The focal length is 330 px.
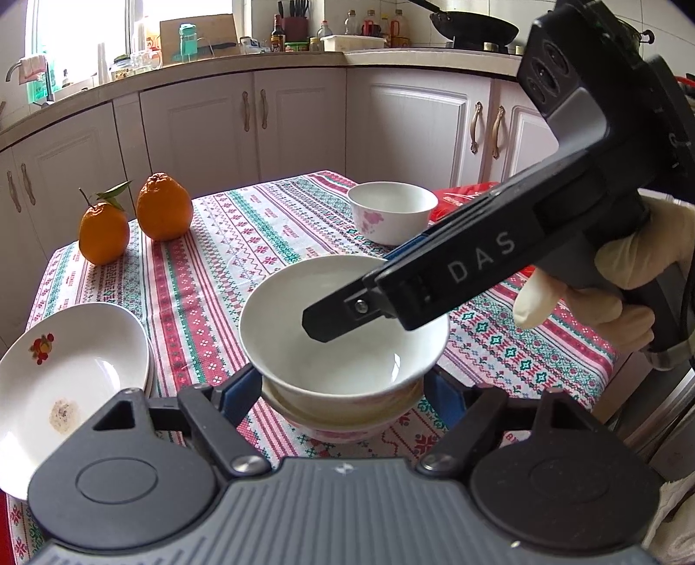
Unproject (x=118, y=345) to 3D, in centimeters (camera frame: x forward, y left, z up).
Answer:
(22.4, 19.1, -4.5)

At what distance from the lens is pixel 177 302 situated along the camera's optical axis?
29.9 centimetres

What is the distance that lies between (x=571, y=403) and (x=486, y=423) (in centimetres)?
3.2

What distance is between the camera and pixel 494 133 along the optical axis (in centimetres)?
69.7

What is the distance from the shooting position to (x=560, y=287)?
0.405ft

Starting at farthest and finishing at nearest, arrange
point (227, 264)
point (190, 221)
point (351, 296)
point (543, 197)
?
1. point (190, 221)
2. point (227, 264)
3. point (351, 296)
4. point (543, 197)

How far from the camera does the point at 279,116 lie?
101.6cm

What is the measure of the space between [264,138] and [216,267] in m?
0.867

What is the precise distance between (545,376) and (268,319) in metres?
0.224

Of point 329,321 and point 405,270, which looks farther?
point 329,321

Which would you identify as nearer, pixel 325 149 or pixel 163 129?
pixel 163 129

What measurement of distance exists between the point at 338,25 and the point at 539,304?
1519 millimetres

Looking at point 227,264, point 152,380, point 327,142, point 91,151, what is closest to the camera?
point 152,380

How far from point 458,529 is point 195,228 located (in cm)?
47.1

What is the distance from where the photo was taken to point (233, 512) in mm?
44

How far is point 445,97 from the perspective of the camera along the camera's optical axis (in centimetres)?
76.4

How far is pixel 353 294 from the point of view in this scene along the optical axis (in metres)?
0.121

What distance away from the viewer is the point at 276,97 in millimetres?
967

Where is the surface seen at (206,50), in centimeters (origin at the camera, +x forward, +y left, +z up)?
(100.5, 58.7, 103.6)

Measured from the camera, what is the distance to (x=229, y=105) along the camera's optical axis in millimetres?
892

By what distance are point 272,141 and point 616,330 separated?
1.165 meters

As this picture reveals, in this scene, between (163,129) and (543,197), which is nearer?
(543,197)

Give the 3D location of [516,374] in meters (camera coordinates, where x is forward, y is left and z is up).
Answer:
(0.231, -0.140, -0.067)
